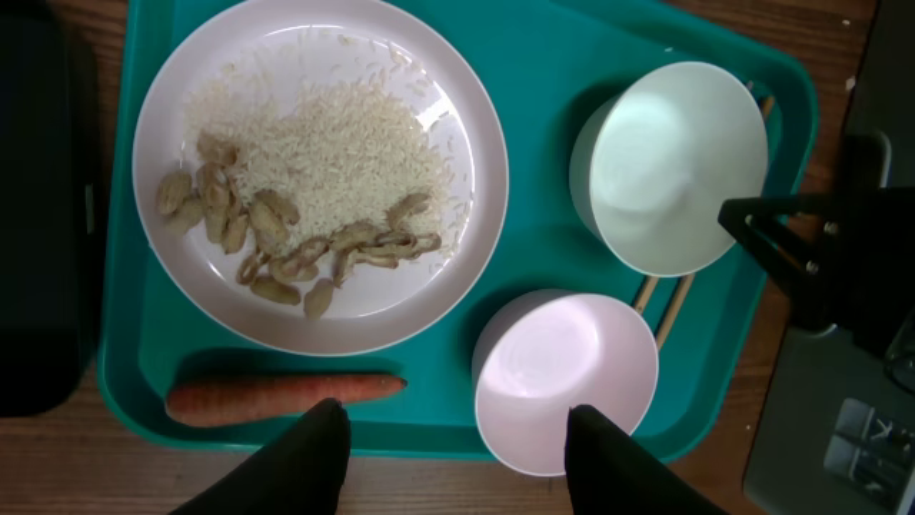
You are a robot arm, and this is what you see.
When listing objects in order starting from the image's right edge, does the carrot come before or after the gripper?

after

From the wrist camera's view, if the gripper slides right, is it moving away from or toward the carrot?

away from

